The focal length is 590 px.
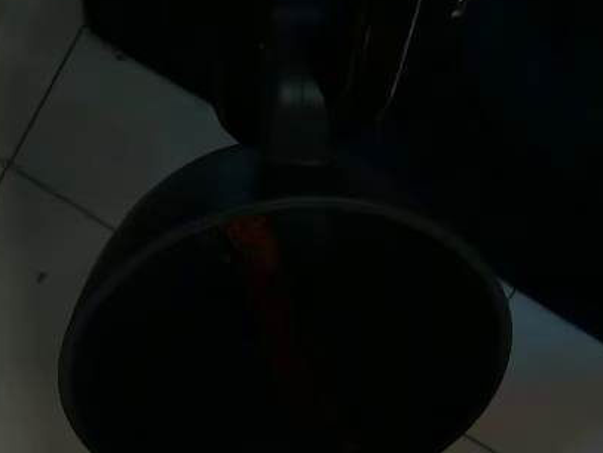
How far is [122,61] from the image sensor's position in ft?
1.92

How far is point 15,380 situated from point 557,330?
2.183 feet

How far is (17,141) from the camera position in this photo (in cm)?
59.8

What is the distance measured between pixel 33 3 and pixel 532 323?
27.47 inches

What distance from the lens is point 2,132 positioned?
0.59 metres

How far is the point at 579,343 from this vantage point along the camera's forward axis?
78.5 centimetres

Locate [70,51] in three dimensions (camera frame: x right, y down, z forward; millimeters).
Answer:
(-239, -182, 580)

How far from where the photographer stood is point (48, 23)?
57.3 centimetres

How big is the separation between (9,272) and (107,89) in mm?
233

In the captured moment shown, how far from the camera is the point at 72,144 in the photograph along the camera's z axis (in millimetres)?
602

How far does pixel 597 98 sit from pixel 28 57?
0.64 m

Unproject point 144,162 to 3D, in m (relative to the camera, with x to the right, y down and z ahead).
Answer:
(-0.167, -0.068, 0.611)

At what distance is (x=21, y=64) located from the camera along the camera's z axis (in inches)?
22.87

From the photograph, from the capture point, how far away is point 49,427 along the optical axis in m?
0.67

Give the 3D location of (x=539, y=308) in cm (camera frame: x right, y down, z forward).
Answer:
(29.7, 10.2, 77.5)

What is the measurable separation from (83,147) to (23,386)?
0.29 m

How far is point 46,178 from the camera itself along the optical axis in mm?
609

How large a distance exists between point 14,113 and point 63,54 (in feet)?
0.27
